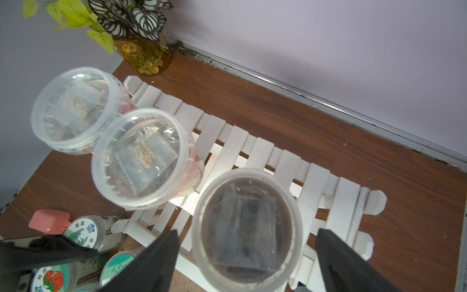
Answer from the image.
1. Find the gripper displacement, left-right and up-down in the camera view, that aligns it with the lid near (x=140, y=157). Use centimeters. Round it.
8 centimeters to the left, 3 centimeters up
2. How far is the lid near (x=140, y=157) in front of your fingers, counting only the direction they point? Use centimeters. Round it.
about 4 centimeters
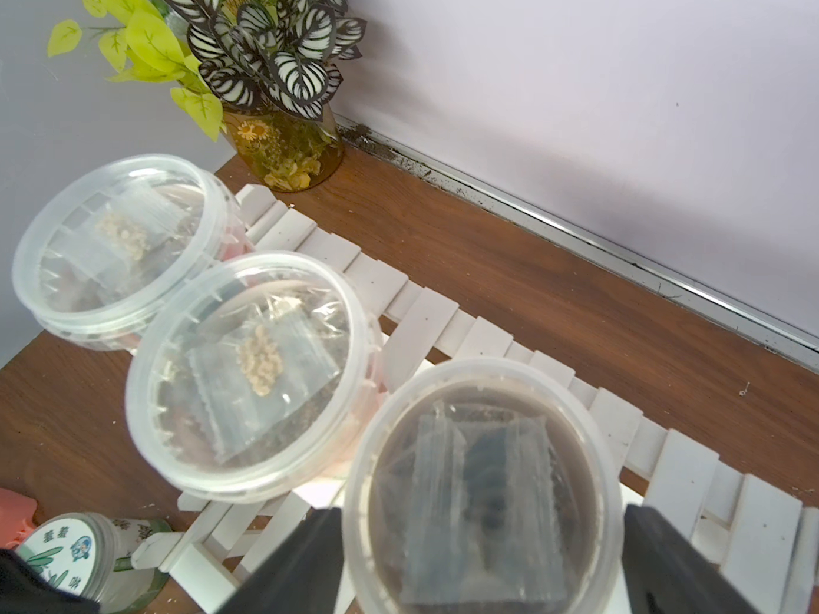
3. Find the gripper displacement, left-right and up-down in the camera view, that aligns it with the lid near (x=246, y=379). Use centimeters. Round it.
7 centimeters to the left, 2 centimeters up
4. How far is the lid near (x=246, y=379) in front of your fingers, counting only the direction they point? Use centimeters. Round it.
about 3 centimeters
